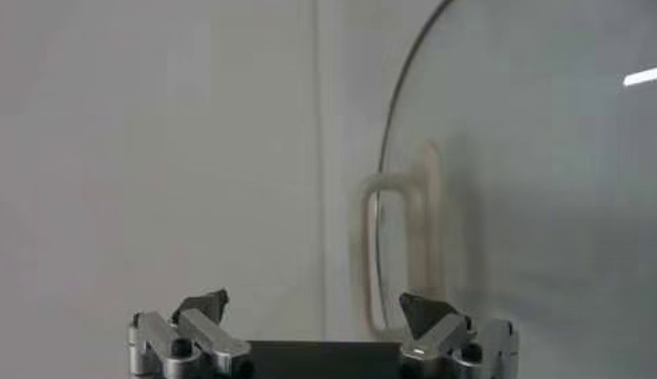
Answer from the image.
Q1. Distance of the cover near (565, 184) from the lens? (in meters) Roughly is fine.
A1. 0.20 m

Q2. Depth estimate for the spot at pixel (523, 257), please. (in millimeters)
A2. 223 mm

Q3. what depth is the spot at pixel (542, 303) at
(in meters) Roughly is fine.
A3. 0.21 m

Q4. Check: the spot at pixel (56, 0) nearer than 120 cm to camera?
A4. yes

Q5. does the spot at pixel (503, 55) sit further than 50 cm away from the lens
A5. no

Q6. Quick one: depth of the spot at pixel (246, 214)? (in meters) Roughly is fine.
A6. 0.59 m

